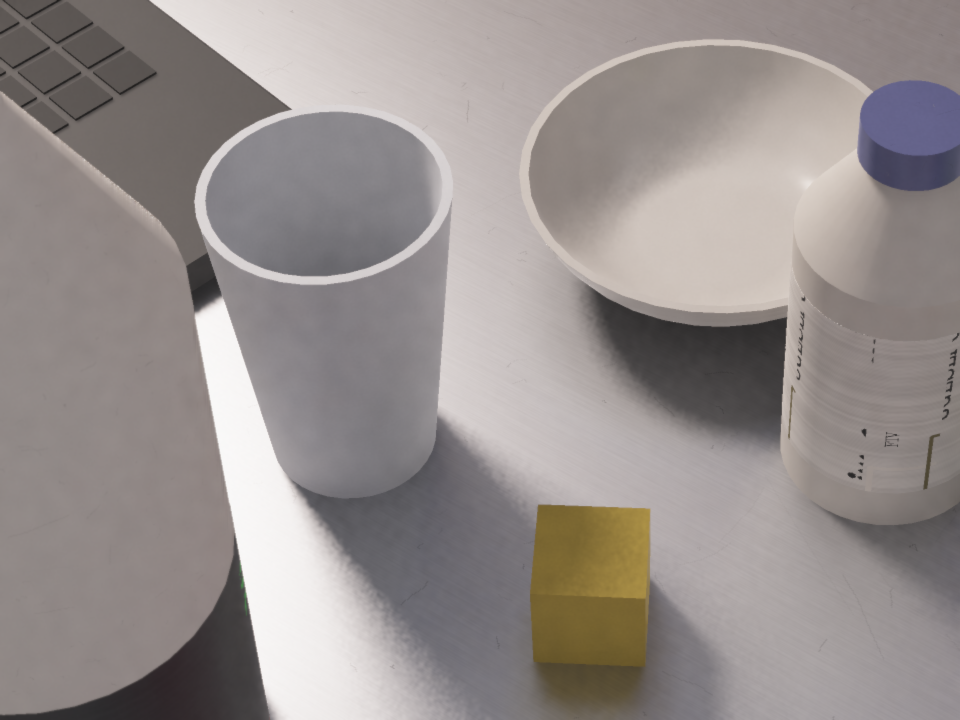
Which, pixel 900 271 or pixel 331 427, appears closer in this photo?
pixel 900 271

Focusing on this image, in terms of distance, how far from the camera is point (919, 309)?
0.704 meters

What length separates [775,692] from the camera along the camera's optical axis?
2.410 ft

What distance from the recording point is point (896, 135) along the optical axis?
2.263 feet

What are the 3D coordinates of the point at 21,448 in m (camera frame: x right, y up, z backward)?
(-0.088, -0.017, -0.496)

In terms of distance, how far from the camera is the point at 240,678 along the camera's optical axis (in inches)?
23.53

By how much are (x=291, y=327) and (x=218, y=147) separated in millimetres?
175

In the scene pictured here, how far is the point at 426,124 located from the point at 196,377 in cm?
38.2

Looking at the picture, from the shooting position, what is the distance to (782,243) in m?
0.849

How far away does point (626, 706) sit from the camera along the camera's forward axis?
734mm

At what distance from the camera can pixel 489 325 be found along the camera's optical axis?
836mm

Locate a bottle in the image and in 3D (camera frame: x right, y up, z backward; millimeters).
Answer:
[879,317], at (109, 12, -709)

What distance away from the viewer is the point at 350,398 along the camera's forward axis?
74.9cm

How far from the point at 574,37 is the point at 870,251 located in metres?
0.253

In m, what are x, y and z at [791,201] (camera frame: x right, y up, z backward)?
(0.104, 0.053, -0.863)

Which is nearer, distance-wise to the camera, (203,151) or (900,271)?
(900,271)

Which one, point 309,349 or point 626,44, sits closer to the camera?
point 309,349

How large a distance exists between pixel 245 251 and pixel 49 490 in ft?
0.878

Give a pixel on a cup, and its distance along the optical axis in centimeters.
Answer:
(342, 332), 72.3 centimeters
